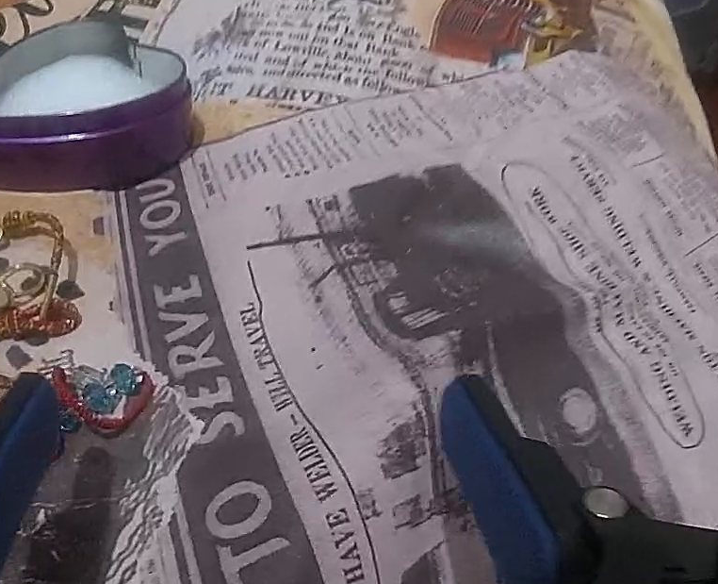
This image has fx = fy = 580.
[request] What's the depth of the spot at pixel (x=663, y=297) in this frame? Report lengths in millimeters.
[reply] About 201 millimeters.
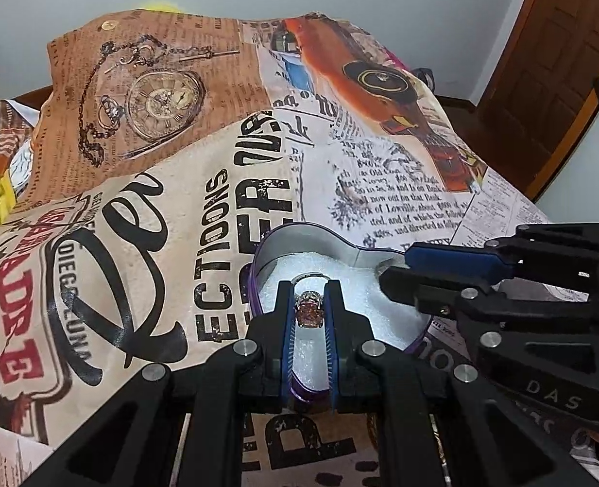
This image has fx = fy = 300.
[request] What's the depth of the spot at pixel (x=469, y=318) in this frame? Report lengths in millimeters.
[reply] About 95 millimeters.
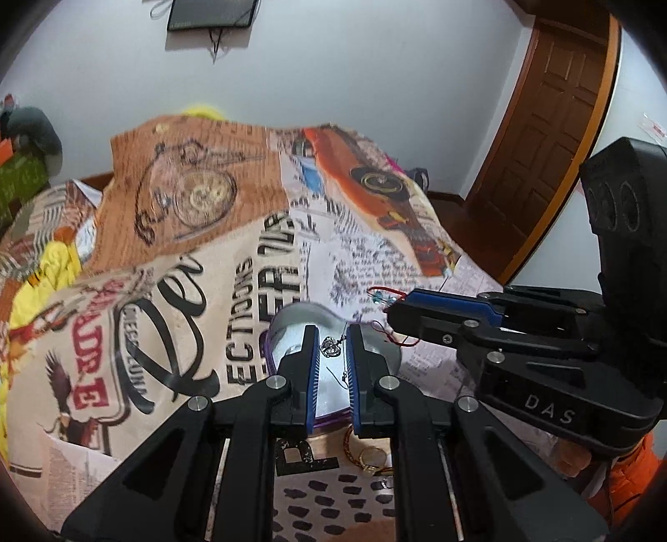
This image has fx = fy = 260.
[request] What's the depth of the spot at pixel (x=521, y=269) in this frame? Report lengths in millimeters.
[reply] About 1037 millimeters.
